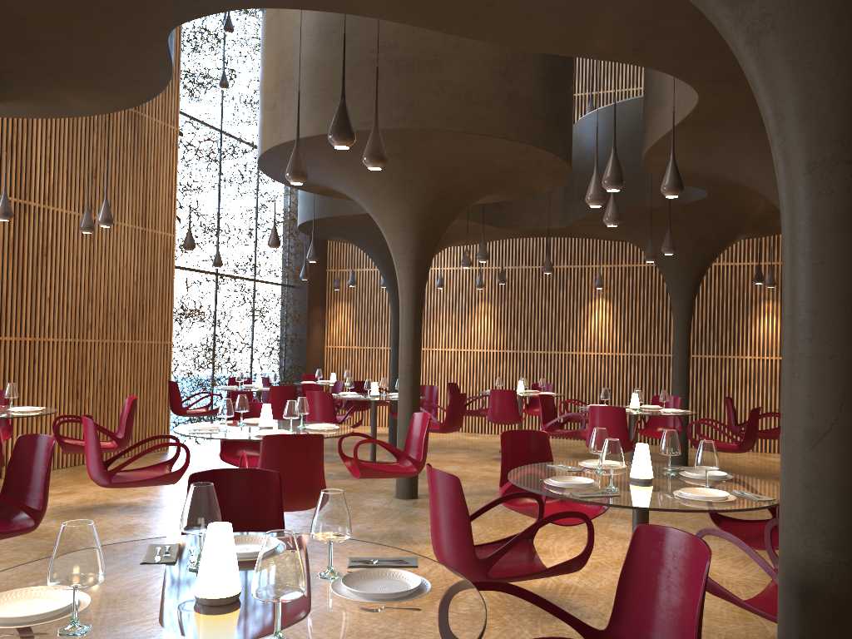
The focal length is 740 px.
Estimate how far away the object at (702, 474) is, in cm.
483.8
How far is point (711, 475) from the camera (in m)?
4.831
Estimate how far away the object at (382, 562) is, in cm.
272.1
